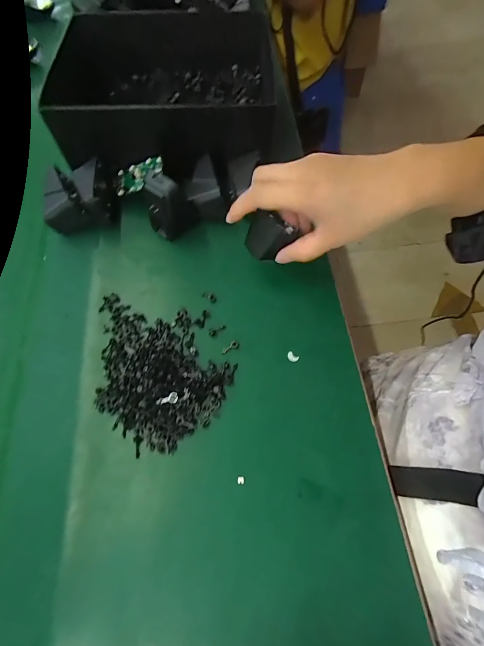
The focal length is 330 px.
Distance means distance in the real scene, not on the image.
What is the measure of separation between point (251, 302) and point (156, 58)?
348mm

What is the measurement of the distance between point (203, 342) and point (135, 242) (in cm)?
14.2

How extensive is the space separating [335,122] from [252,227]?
3.376 feet

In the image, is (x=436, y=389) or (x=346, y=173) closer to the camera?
(x=346, y=173)

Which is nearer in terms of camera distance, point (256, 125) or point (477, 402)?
point (477, 402)

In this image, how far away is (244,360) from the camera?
0.312 meters

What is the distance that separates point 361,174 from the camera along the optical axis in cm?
24.3

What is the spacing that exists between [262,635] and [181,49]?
23.38 inches

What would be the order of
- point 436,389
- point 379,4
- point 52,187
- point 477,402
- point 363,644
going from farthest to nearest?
point 379,4 > point 52,187 > point 436,389 > point 477,402 > point 363,644

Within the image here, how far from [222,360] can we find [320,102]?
0.986 meters

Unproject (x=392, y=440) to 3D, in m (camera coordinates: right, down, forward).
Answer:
(0.138, 0.108, 0.304)

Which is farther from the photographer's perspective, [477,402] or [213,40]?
[213,40]

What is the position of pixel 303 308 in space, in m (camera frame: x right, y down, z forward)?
(0.061, -0.015, 0.328)

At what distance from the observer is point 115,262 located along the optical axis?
0.348 meters

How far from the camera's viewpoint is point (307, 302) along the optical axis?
0.330m

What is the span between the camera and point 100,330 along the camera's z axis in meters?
0.310

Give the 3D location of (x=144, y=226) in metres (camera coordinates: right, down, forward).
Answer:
(-0.107, -0.106, 0.363)

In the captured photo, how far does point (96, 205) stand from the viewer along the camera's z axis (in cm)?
33.7

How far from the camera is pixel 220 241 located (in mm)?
349

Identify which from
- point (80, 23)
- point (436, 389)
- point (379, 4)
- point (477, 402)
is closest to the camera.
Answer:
point (477, 402)

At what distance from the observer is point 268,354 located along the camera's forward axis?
31.6 cm

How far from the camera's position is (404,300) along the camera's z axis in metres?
1.093

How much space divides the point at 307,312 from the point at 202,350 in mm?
110
